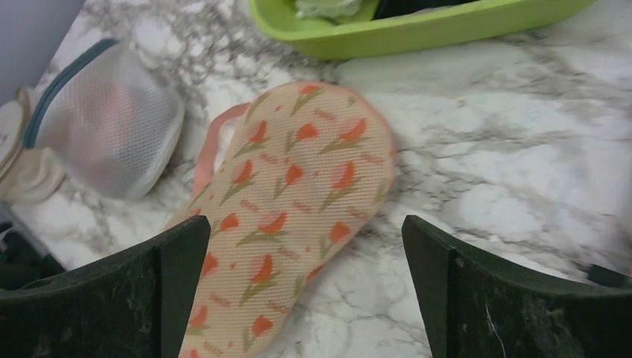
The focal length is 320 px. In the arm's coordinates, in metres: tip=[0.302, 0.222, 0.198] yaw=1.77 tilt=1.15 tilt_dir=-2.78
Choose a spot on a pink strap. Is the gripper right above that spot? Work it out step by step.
Pink strap: pixel (203, 173)
Going straight down, the gripper lands at: (373, 242)
Offset right in the picture ≈ -0.206 m
Offset up in the picture ≈ 0.091 m
Picture right, in the arm's axes = (cos(yaw), sin(yaw)) = (cos(1.77), sin(1.77)) = (-0.198, 0.980)
Picture up, in the arm's axes = (-sin(yaw), cos(yaw)) = (-0.980, -0.198)
Move = offset right × picture right + offset up × picture up = -0.206 × (-0.198, 0.980) + 0.091 × (-0.980, -0.198) = (-0.048, -0.220) m
Target = tip + move = (0.302, 0.222) + (-0.048, -0.220) = (0.254, 0.002) m
Length of the move = √((-0.048)² + (-0.220)²) = 0.225 m
Lined up (within 0.02 m)? 0.225 ≥ 0.02, so no
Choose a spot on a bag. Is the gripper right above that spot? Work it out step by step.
Bag: pixel (108, 113)
Going straight down, the gripper lands at: (373, 242)
Offset right in the picture ≈ -0.261 m
Offset up in the picture ≈ 0.139 m
Picture right, in the arm's axes = (cos(yaw), sin(yaw)) = (cos(1.77), sin(1.77)) = (-0.198, 0.980)
Picture up, in the arm's axes = (-sin(yaw), cos(yaw)) = (-0.980, -0.198)
Move = offset right × picture right + offset up × picture up = -0.261 × (-0.198, 0.980) + 0.139 × (-0.980, -0.198) = (-0.085, -0.283) m
Target = tip + move = (0.302, 0.222) + (-0.085, -0.283) = (0.217, -0.061) m
Length of the move = √((-0.085)² + (-0.283)²) = 0.295 m
Lined up (within 0.02 m)? 0.295 ≥ 0.02, so no
